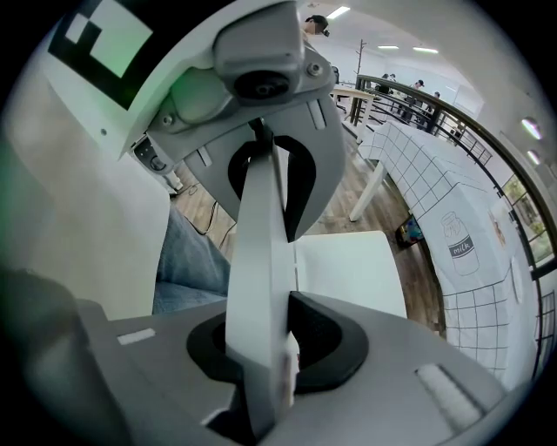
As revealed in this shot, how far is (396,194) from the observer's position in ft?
3.570

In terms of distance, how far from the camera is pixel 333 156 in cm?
6.7

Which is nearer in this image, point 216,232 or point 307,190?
point 307,190

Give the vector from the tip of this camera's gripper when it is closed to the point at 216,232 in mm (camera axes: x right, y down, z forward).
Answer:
(-512, -6, 923)

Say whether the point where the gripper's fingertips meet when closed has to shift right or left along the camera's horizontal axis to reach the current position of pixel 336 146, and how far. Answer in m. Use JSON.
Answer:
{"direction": "right", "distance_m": 0.039}

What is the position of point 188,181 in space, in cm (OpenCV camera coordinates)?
(-116.3, -57.8, 144.9)

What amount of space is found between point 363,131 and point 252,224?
232.9cm

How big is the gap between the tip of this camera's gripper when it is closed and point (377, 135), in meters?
0.753

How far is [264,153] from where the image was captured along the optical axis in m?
0.099

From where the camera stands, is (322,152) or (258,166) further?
(258,166)

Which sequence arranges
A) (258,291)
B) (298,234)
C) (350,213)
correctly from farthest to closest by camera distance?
(350,213)
(298,234)
(258,291)

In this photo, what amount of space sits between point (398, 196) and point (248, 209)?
1.637 metres

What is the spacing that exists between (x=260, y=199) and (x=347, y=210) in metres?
1.121

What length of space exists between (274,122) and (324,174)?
0.041 meters

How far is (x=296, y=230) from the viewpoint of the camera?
4.32 inches

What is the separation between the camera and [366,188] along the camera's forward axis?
70.9 cm

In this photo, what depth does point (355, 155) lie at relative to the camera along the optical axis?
1440 mm

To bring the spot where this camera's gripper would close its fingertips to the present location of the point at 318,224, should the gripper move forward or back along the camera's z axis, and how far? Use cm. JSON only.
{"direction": "forward", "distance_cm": 88.4}

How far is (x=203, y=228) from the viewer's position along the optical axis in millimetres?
1057

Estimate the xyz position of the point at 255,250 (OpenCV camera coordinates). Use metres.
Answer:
(-0.012, 0.012, 0.065)

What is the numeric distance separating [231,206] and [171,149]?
0.055 meters

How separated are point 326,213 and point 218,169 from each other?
105.0 cm

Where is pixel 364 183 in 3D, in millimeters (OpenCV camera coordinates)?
(877, -443, 1175)

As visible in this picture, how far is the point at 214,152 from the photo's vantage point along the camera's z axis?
6.6 centimetres

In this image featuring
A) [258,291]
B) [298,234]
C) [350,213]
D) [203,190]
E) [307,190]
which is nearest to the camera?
[258,291]

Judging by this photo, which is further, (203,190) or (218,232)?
(203,190)

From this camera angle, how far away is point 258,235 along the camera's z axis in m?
0.070
